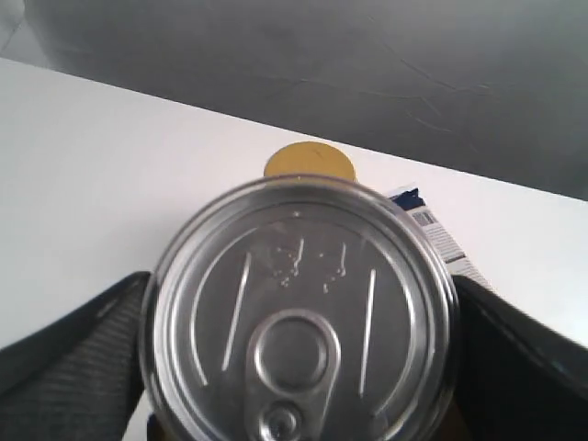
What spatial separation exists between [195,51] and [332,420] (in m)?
0.942

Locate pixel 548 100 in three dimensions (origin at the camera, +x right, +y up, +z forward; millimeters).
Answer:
(453, 179, 808)

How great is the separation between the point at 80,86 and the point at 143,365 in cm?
78.3

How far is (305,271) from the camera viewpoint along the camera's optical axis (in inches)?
4.16

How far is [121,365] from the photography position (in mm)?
99

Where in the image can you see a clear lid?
(298,311)

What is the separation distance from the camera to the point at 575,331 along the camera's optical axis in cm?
54.3

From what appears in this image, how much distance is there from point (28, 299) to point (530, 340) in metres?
0.593

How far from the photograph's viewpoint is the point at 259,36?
2.861 feet

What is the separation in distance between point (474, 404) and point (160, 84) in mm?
1053

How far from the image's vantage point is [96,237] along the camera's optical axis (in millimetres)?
598

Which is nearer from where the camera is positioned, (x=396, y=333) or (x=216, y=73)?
(x=396, y=333)

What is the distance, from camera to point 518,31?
0.729m

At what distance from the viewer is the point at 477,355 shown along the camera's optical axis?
9.9 centimetres

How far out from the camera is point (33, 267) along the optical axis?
57.0 cm

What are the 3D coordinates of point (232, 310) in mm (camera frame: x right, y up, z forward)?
(-14, -25, 103)

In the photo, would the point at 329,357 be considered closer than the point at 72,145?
Yes

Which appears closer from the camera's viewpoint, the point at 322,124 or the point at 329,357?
the point at 329,357
